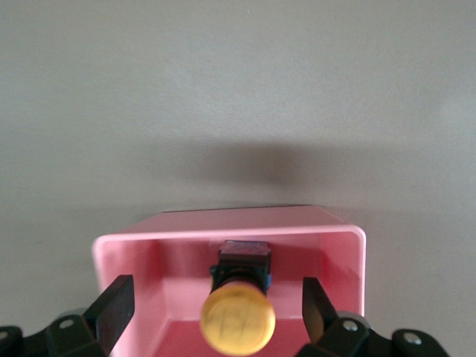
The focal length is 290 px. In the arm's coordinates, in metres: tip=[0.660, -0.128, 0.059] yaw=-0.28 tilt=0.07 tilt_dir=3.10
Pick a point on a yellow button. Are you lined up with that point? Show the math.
Yellow button: at (239, 317)
Going straight down, the gripper lands at: (220, 284)
Gap right in the image ≈ 0.011 m
Gap up in the image ≈ -0.007 m
Image right, in the arm's axes = (cos(yaw), sin(yaw)) = (cos(-0.28), sin(-0.28)) = (0.961, -0.276)
Image up, in the arm's axes = (-sin(yaw), cos(yaw)) = (0.276, 0.961)
Move = gap right × image right + gap up × image up = 0.011 × (0.961, -0.276) + (-0.007) × (0.276, 0.961) = (0.009, -0.010) m
Target = tip + move = (0.660, -0.128) + (0.009, -0.010) = (0.669, -0.138) m
Length of the move = √(0.009² + (-0.010)²) = 0.013 m
Lined up (within 0.02 m)? 0.013 < 0.02, so yes
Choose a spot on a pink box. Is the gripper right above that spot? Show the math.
Pink box: at (169, 251)
Going straight down, the gripper lands at: (220, 284)
Gap right in the image ≈ -0.049 m
Gap up in the image ≈ -0.004 m
Image right, in the arm's axes = (cos(yaw), sin(yaw)) = (cos(-0.28), sin(-0.28)) = (0.961, -0.276)
Image up, in the arm's axes = (-sin(yaw), cos(yaw)) = (0.276, 0.961)
Move = gap right × image right + gap up × image up = -0.049 × (0.961, -0.276) + (-0.004) × (0.276, 0.961) = (-0.048, 0.010) m
Target = tip + move = (0.660, -0.128) + (-0.048, 0.010) = (0.612, -0.118) m
Length of the move = √((-0.048)² + 0.010²) = 0.049 m
Lined up (within 0.02 m)? 0.049 ≥ 0.02, so no
